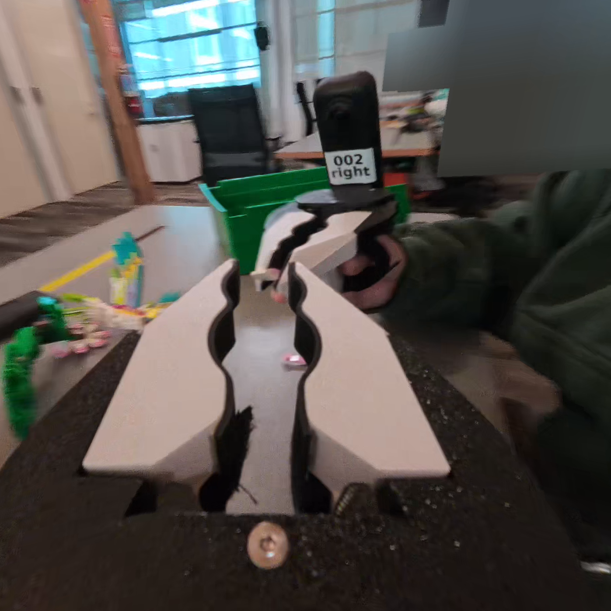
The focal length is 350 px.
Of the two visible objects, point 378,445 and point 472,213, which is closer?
point 378,445

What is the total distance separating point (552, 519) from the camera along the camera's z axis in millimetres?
63

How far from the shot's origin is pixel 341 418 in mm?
74

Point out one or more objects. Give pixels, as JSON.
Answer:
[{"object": "dark green sleeve", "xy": [526, 289]}]

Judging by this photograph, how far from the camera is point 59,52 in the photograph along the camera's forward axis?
382.0 centimetres

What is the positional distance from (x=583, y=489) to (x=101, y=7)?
4209 millimetres

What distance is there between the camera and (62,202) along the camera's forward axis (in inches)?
154.51

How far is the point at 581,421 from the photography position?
0.270 metres

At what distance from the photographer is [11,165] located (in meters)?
3.453

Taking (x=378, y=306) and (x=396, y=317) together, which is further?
(x=396, y=317)

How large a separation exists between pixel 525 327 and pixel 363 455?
27.3cm

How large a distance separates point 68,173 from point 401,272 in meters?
5.174

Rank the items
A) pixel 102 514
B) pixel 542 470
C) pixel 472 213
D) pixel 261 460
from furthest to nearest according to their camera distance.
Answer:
pixel 472 213 → pixel 542 470 → pixel 261 460 → pixel 102 514

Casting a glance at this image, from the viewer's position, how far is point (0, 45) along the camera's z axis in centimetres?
314.9

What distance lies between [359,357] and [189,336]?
4.4cm

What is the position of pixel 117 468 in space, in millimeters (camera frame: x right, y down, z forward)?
(-34, 29, 60)

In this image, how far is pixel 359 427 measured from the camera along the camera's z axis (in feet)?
0.238

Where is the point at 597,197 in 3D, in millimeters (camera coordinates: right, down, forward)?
(227, -85, 307)
